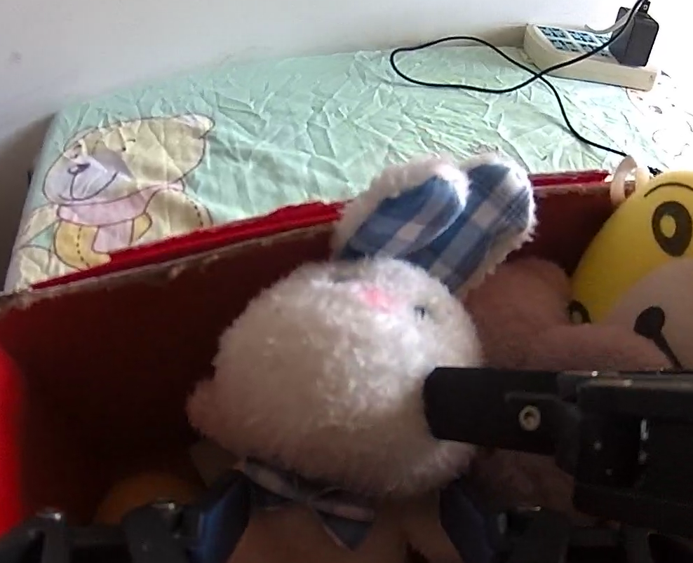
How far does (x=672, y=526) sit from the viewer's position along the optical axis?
57 mm

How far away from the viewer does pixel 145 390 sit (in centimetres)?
18.6

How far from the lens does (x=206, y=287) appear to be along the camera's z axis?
0.525 ft

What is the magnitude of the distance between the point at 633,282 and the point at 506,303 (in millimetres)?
46

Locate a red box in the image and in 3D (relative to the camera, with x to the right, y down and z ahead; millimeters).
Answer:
[112, 338], at (-79, 17, 163)

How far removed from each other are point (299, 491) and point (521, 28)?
64.4 centimetres

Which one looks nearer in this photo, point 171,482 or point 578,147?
point 171,482

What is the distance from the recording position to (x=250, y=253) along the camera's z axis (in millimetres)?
157

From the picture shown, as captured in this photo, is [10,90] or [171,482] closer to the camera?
[171,482]

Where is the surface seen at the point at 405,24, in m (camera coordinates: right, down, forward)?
(0.066, -0.300, 0.553)

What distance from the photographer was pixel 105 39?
459 millimetres

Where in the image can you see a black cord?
[512,71]

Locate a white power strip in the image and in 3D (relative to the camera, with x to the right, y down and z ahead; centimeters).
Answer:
[626, 74], at (33.6, -26.5, 53.9)

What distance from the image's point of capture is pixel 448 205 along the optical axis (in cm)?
14.8

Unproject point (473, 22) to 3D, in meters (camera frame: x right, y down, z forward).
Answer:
(0.150, -0.320, 0.569)

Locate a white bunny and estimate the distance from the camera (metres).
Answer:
(344,373), 0.121 metres

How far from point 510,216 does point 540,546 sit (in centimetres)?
10.7

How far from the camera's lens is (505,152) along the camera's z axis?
42.9 cm

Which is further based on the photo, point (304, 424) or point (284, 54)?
point (284, 54)

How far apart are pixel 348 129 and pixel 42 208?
0.868 ft

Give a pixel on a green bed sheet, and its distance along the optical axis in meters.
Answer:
(323, 113), 0.457 meters

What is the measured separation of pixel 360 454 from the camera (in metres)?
0.119
